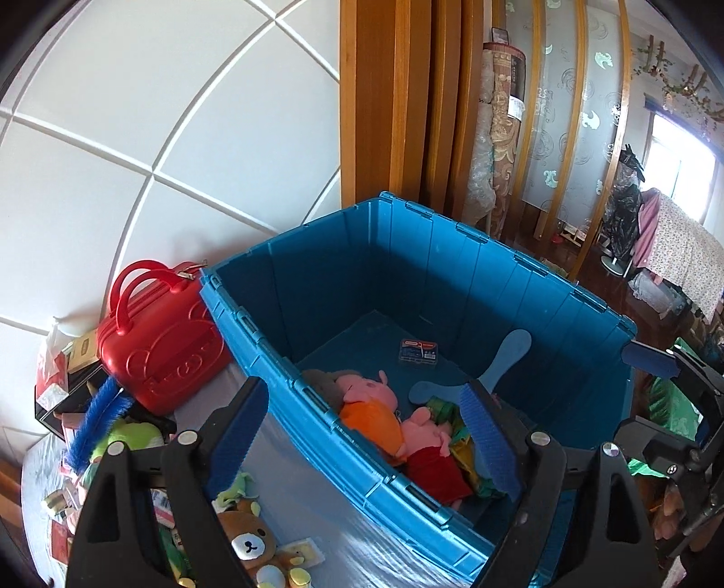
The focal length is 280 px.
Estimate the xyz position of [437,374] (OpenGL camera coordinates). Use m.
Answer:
(0.166, -0.150, -0.576)

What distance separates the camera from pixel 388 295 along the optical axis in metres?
0.664

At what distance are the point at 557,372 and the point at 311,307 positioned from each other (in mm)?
499

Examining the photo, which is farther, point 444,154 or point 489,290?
point 444,154

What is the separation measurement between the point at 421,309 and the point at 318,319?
22.5 centimetres

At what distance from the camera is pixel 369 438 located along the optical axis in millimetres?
388

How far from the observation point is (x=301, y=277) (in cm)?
50.6

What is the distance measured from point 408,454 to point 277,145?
2.224 ft

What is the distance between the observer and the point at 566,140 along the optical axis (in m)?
0.814

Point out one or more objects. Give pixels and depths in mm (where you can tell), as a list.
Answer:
- bear [248, 543]
- blue plastic box [452, 254]: 492 mm
- table [316, 496]: 393 mm

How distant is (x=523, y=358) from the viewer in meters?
0.426

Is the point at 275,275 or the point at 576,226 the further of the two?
the point at 576,226

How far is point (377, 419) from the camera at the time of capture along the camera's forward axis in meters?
0.418

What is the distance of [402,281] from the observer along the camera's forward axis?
2.003 feet

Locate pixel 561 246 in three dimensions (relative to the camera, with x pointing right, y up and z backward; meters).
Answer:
(2.342, 0.693, -2.586)

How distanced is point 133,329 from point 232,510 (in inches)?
13.89

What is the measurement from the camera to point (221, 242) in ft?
1.922

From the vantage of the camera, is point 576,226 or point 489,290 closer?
point 489,290
